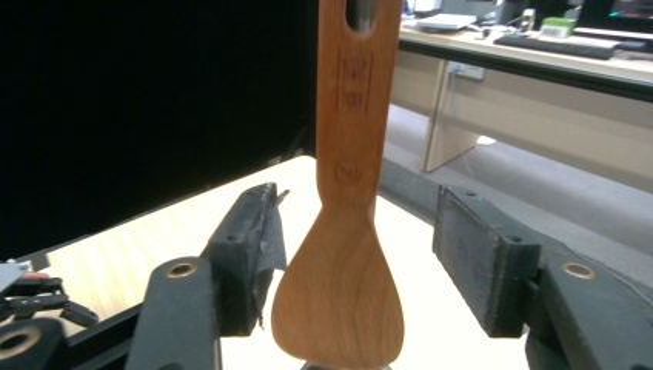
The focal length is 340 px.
Operator: Estimate the distance between the camera and the spot at (31, 210). Round it.
Robot: 27 inches or so.
Operator: From where this photo was taken, how far away is the spot at (418, 96)? Round it.
Robot: I'd estimate 69 inches.
Operator: What's the 3D distance the spot at (31, 210) to the spot at (418, 96)? Round it.
Robot: Roughly 64 inches in a straight line.
Operator: Estimate how far from the lens the spot at (90, 96) is. Round it.
Robot: It's roughly 27 inches from the lens.
Operator: Depth-wise, the spot at (88, 264) or the spot at (22, 318): which comes first?
Robot: The spot at (22, 318), it seems.
Operator: Report the point-to-point distance between the spot at (22, 318) and the spot at (88, 264). Round it.
Robot: Straight line: 7 inches.
